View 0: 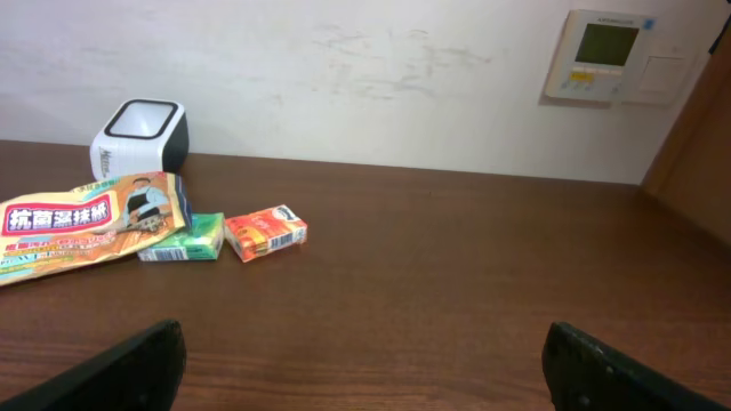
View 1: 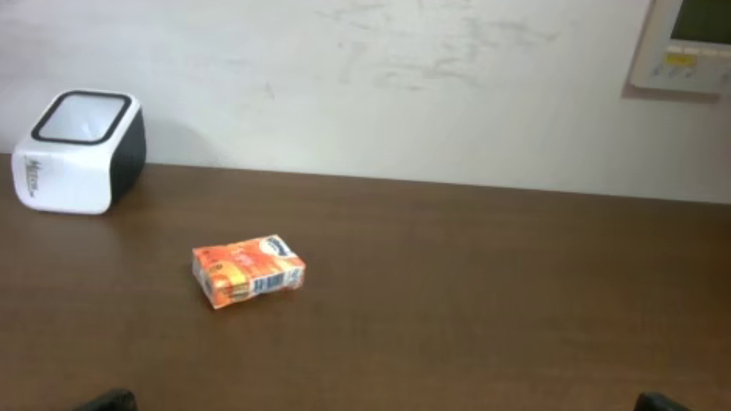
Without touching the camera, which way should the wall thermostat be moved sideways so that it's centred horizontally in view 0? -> left
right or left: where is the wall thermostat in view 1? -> right
